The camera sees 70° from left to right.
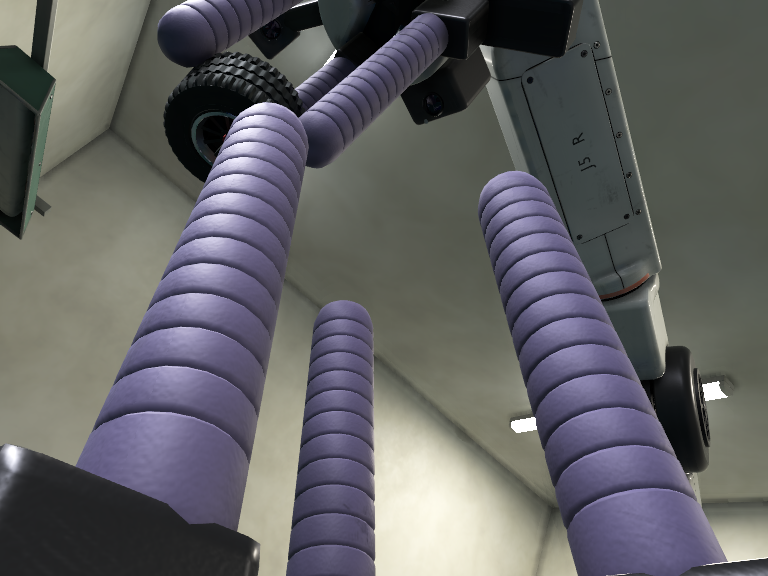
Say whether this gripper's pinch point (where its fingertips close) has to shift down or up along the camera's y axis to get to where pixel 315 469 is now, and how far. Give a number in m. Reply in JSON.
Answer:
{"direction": "down", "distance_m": 0.056}

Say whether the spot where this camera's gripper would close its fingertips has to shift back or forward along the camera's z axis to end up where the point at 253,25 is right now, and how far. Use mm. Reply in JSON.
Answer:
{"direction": "forward", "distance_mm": 40}

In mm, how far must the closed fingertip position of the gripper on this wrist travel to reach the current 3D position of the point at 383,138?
2082

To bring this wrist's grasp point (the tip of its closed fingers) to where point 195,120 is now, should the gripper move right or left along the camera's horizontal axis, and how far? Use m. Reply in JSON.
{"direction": "left", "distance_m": 0.055}

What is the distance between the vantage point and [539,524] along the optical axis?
3628 millimetres

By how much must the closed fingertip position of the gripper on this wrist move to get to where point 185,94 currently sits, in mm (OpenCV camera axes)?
(-56, -38, 20)

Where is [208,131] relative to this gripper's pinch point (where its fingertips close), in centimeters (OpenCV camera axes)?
(-5.3, -3.1, 3.2)

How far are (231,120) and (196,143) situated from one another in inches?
0.55

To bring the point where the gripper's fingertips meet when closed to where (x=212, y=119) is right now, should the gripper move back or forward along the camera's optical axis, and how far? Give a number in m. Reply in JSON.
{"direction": "forward", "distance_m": 0.028}

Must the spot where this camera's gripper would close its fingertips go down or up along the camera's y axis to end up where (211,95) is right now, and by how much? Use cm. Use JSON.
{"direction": "up", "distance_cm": 3.8}

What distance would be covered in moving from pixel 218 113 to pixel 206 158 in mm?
19

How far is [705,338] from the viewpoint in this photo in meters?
2.168

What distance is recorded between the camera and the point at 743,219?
1.764 metres

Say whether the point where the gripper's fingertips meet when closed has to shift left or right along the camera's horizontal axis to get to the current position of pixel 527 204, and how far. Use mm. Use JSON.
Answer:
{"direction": "right", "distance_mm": 32}

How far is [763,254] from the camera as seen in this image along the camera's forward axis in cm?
181.9

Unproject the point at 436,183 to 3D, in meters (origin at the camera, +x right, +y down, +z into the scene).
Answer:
(0.211, -0.420, 2.189)

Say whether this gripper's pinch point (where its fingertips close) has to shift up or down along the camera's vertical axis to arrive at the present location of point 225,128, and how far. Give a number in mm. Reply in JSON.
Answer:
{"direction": "up", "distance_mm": 32}

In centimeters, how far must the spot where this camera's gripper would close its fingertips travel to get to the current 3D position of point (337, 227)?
251.6

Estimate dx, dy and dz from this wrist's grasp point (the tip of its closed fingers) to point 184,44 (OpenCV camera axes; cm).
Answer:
(-5.7, -5.4, 2.1)
